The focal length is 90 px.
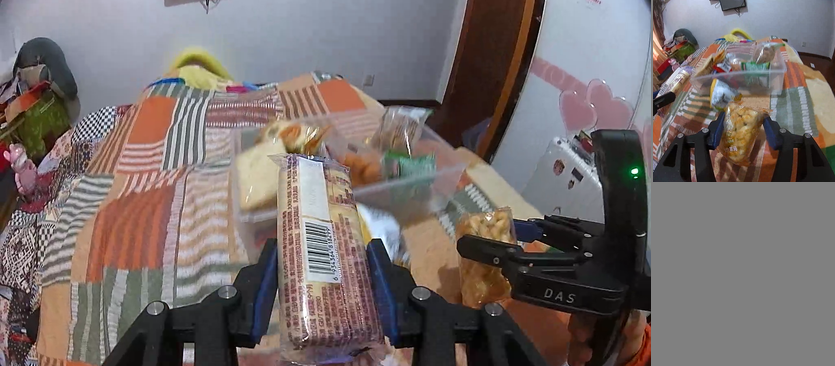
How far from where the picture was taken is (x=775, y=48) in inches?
7.57

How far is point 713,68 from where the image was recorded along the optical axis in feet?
0.733

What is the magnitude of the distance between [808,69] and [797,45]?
1.540 m

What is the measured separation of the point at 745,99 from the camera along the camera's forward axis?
20.7 centimetres

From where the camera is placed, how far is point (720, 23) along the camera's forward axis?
1.153 m

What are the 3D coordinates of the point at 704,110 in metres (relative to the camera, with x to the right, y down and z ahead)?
(-0.103, 0.051, 0.211)

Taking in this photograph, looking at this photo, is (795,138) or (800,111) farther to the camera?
(800,111)

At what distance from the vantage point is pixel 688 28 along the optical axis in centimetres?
115.1

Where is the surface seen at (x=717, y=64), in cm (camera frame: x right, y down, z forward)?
(-7.1, -7.1, 22.3)

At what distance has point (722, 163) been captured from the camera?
0.354 ft

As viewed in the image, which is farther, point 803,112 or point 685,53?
point 685,53

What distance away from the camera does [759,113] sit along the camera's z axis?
0.273ft

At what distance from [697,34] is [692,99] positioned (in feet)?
5.665

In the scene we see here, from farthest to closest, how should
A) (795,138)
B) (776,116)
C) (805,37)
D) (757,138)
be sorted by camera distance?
(805,37)
(776,116)
(757,138)
(795,138)

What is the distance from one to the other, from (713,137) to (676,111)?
12.25 inches

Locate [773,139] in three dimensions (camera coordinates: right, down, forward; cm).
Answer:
(2.5, 4.0, 6.2)

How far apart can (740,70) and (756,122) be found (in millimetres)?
144

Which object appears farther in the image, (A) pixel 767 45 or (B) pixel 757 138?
(A) pixel 767 45

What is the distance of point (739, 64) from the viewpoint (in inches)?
7.72

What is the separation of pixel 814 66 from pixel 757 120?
1.661 m

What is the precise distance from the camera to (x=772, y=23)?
3.516 ft

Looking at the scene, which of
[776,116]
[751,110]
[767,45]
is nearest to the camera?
[751,110]

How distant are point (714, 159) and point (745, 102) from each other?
140mm
